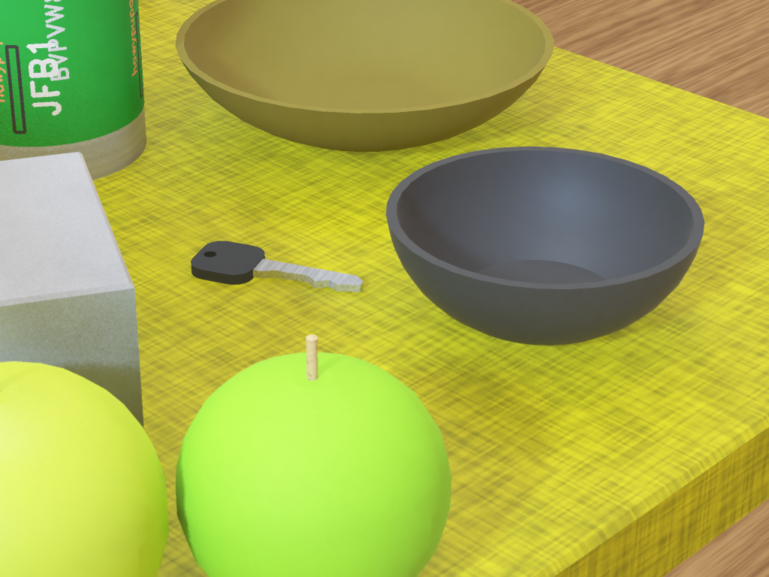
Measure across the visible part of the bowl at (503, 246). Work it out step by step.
True span ≈ 8.5 cm
Opposite edges: (393, 246), (698, 246)
Span in the image = 698 − 393 = 305 px
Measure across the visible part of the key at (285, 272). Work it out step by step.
True span ≈ 5.5 cm
Opposite edges: (194, 256), (363, 287)
Span in the image = √((363 − 194)² + (287 − 256)²) = 172 px
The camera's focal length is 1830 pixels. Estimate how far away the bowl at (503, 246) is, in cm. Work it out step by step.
Depth = focal length × true span / span in the image = 1830 × 8.5 / 305 = 51.0 cm
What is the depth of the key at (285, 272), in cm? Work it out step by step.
Depth = focal length × true span / span in the image = 1830 × 5.5 / 172 = 58.5 cm
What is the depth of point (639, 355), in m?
0.52
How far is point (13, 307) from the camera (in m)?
0.42
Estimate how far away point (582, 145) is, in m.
0.65
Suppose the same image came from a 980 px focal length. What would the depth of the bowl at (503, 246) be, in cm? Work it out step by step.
Depth = focal length × true span / span in the image = 980 × 8.5 / 305 = 27.3 cm
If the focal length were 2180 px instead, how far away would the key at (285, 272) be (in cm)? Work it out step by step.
Depth = focal length × true span / span in the image = 2180 × 5.5 / 172 = 69.7 cm
